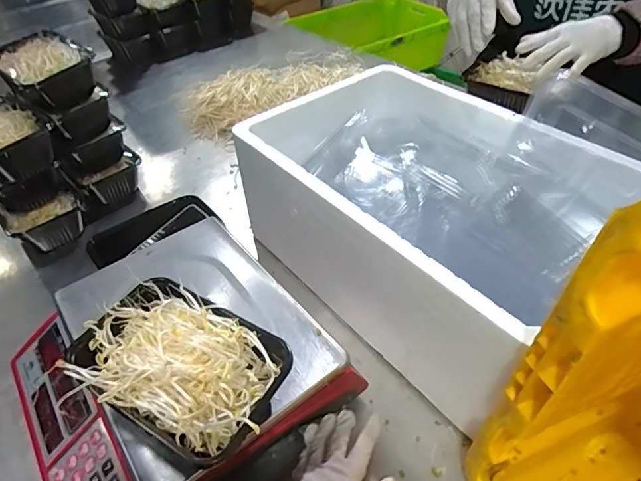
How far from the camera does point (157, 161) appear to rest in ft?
3.147

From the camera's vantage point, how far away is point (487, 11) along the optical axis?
63.9 cm

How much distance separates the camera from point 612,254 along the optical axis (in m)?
0.257

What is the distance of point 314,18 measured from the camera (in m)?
1.879

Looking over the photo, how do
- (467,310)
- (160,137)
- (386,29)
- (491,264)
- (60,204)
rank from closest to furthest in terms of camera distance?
(467,310)
(491,264)
(60,204)
(160,137)
(386,29)

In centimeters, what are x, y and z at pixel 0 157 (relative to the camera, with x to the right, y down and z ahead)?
(-45.3, -11.8, 62.0)

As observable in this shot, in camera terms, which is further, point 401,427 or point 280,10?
point 280,10

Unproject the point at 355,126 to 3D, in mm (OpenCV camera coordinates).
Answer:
(55, -177, 701)

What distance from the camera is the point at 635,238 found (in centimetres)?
24.4

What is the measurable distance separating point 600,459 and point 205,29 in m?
1.371

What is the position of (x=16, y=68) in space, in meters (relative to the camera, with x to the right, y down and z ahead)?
(-0.509, -0.288, 0.736)

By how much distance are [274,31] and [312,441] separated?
4.285ft

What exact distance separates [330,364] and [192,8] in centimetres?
122.8

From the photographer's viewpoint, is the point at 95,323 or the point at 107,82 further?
the point at 107,82

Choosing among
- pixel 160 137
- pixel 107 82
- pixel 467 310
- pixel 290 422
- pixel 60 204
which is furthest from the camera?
pixel 107 82

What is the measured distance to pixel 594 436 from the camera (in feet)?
1.586

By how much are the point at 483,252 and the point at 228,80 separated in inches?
28.70

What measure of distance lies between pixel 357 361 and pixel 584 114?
1.397ft

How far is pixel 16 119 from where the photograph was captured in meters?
0.662

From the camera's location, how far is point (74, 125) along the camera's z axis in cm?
72.4

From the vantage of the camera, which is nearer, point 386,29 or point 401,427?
point 401,427

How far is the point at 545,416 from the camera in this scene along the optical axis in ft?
1.141

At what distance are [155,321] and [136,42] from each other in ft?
3.779
